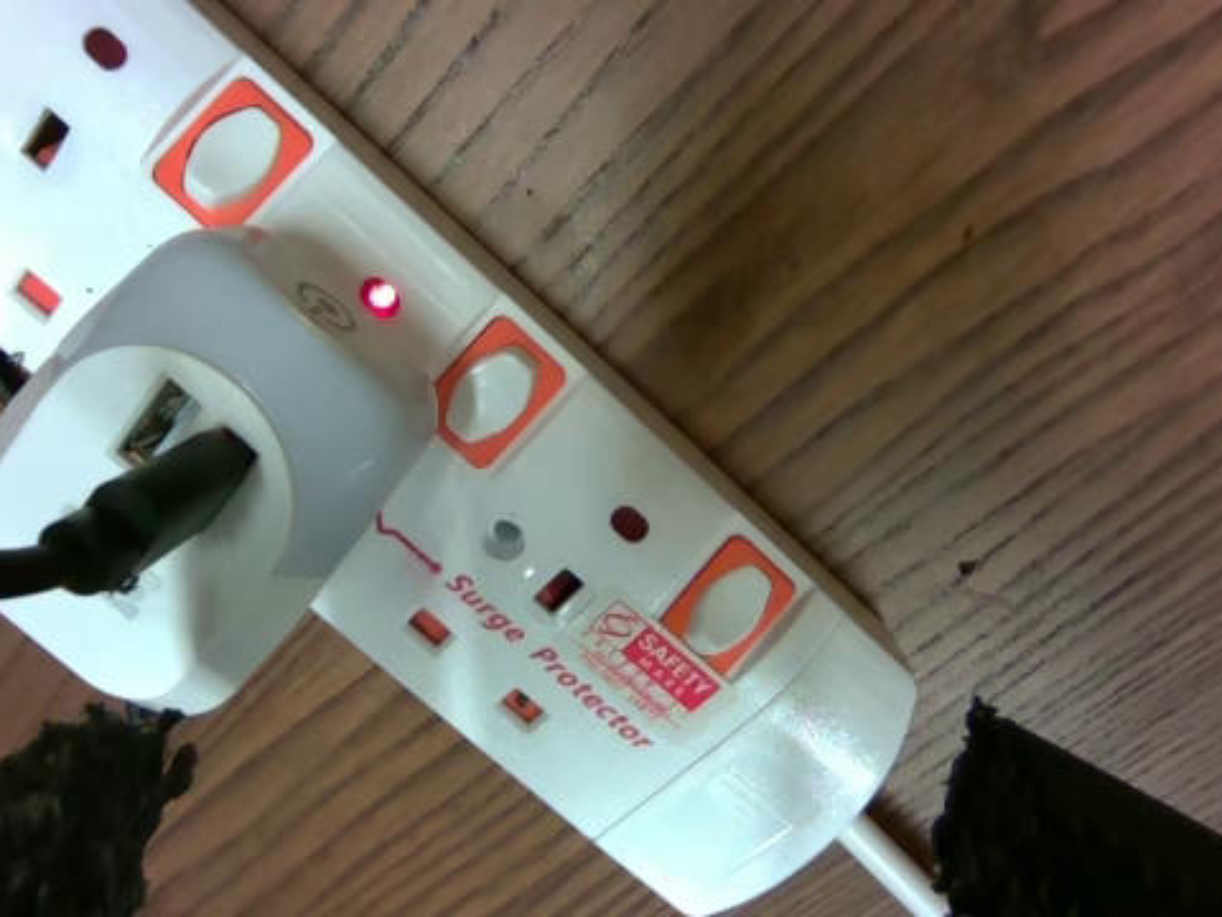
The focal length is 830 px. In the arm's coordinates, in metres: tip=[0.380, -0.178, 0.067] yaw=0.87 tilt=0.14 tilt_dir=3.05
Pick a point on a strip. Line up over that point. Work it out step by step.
Strip: at (594, 635)
Going straight down, the gripper lands at: (583, 578)
Gap right in the image ≈ 0.003 m
Gap up in the image ≈ -0.011 m
Image right, in the arm's axes = (cos(yaw), sin(yaw)) = (cos(0.87), sin(0.87)) = (0.645, 0.764)
Image up, in the arm's axes = (-sin(yaw), cos(yaw)) = (-0.764, 0.645)
Move = gap right * image right + gap up * image up = 0.003 * (0.645, 0.764) + (-0.011) * (-0.764, 0.645) = (0.010, -0.005) m
Target = tip + move = (0.380, -0.178) + (0.010, -0.005) = (0.390, -0.183) m
Distance to move = sqrt(0.010^2 + (-0.005)^2) = 0.011 m
Lined up before moving (within 0.02 m)? 0.011 < 0.02, so yes
